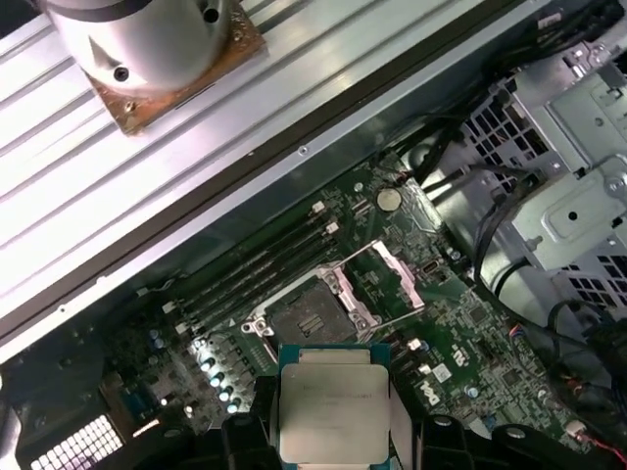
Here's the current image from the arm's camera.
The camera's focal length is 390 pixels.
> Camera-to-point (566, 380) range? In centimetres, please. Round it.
That's 32 centimeters.
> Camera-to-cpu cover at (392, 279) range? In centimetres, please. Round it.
That's 33 centimeters.
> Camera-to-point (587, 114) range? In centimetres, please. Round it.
That's 25 centimeters.
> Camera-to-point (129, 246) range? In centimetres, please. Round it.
That's 18 centimeters.
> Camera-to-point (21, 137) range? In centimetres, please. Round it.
That's 36 centimeters.
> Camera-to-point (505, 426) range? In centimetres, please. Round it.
That's 11 centimeters.
